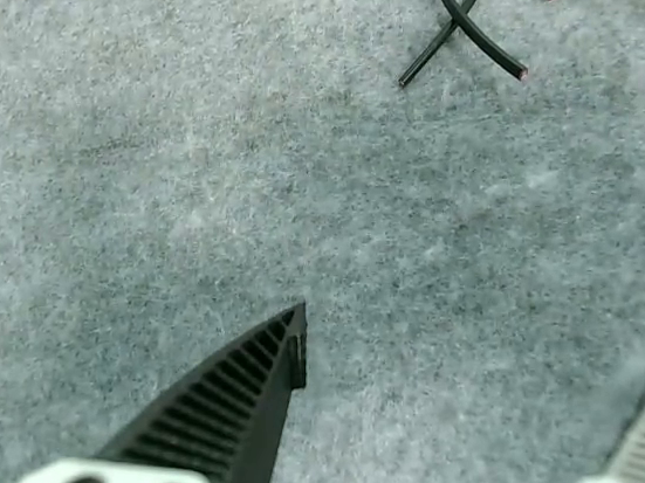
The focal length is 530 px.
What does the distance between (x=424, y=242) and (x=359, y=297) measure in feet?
0.09

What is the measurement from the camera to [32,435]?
0.19 metres

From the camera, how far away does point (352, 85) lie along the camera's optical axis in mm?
194

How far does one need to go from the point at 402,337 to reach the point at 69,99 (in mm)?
166

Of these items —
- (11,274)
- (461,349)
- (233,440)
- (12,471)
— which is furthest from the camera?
(11,274)

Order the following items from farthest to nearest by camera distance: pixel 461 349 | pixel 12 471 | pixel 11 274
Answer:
pixel 11 274 > pixel 12 471 > pixel 461 349

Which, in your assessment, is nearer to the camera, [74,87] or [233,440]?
[233,440]

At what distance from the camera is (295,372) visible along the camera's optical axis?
122 millimetres

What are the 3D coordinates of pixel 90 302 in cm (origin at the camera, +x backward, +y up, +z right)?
(-19.6, -2.2, -8.5)

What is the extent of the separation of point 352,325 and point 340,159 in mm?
59

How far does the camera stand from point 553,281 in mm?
163

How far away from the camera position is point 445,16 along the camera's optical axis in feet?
0.63

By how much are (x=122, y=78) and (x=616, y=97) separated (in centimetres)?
18.4

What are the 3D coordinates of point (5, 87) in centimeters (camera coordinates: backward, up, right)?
(-23.1, 6.7, -13.7)

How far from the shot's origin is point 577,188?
16.8cm

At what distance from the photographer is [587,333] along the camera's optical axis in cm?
15.7

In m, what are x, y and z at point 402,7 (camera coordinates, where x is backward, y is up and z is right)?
(-0.197, 0.087, 0.030)

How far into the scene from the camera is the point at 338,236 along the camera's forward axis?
0.18 meters

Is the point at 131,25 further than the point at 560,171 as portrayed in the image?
Yes

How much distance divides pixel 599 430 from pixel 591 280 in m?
0.04

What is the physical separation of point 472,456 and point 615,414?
4.2 centimetres

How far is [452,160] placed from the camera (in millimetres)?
179
